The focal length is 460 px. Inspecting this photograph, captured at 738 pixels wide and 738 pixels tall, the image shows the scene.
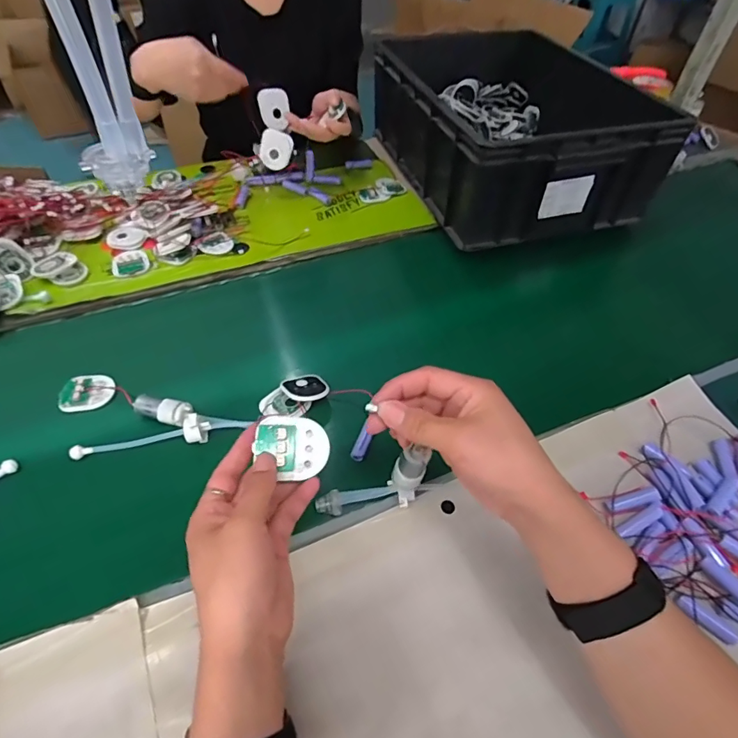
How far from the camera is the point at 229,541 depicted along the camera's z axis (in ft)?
0.961

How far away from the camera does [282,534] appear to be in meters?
0.356

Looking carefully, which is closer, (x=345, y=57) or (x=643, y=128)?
(x=643, y=128)

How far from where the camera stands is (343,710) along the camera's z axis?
1.186ft

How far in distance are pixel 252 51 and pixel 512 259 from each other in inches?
28.04

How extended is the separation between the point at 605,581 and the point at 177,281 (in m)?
0.635

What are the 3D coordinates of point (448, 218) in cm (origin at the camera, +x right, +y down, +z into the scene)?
(13.0, -24.6, 75.5)

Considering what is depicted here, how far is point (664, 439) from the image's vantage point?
1.626 ft

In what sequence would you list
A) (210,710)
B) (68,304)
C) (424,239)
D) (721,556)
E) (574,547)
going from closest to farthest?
(210,710) → (574,547) → (721,556) → (68,304) → (424,239)

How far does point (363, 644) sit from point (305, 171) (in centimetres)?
76.9

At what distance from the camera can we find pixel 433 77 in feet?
3.218

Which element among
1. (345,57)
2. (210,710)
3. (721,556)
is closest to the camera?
(210,710)

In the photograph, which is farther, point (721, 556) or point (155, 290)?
point (155, 290)

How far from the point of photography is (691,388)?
0.554 metres

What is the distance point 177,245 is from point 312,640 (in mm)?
564

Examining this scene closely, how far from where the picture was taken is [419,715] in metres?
0.359

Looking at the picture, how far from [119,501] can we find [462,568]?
15.58 inches

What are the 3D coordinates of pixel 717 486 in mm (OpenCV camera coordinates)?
(356, 121, 473)

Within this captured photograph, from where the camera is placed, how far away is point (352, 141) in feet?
2.907

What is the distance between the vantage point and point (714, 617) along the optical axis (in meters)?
0.402

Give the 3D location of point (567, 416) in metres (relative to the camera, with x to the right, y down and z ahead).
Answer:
(0.334, 0.079, 0.778)

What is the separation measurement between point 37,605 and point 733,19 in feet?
4.218
